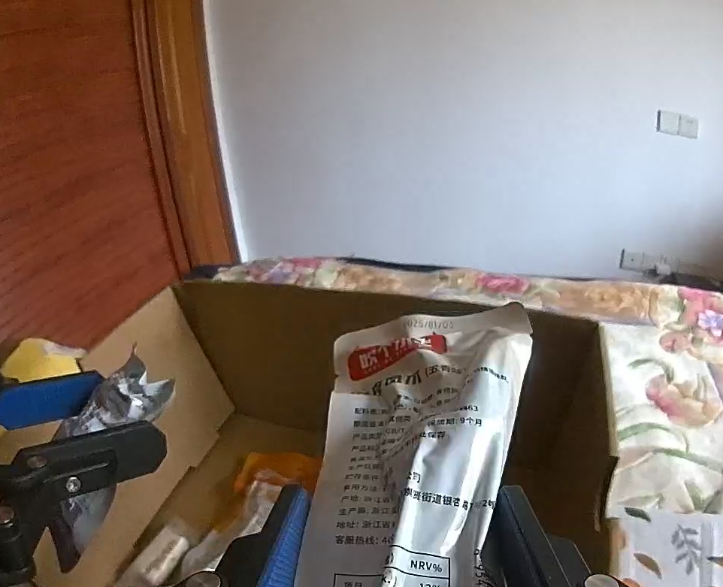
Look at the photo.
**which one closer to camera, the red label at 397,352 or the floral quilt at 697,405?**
the red label

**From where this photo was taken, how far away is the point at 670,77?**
1.32 m

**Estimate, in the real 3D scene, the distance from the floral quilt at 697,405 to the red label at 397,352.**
0.80 m

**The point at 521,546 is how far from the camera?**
0.08 m

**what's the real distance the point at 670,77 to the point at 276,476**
1.85 m

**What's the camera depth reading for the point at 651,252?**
1.65 m

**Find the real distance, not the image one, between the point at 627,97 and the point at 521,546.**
1.84 m

